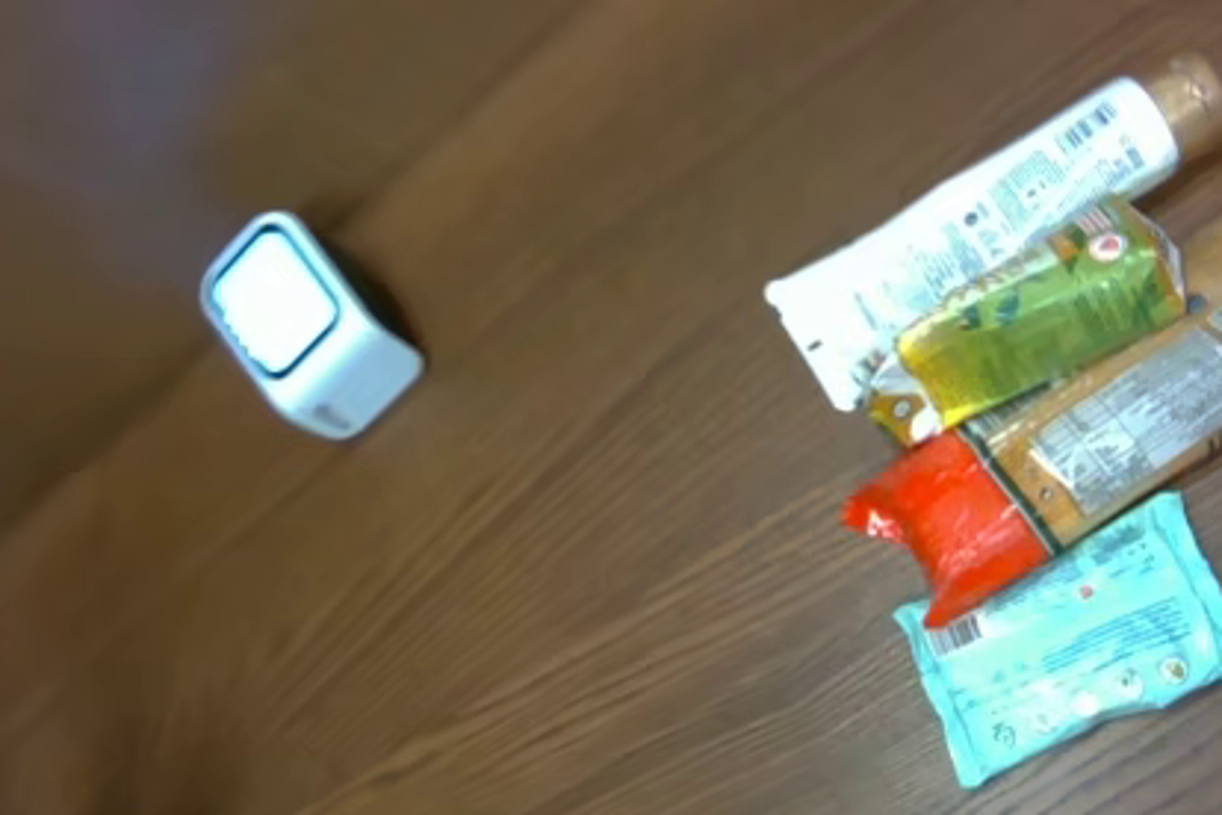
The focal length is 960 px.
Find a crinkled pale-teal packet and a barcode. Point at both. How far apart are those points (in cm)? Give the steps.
Crinkled pale-teal packet: pixel (1108, 636), depth ≈ 40.0 cm
Barcode: pixel (1081, 131), depth ≈ 41.9 cm
Gap in the image plane ≈ 22.0 cm
Depth gap = 41.9 − 40.0 = 1.9 cm
Straight-line distance = √(gap in the image plane² + depth gap²) = √(22.0² + 1.9²) = 22.1 cm
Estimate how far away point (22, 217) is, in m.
0.602
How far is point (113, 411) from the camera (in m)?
0.786
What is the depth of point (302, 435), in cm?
68.4
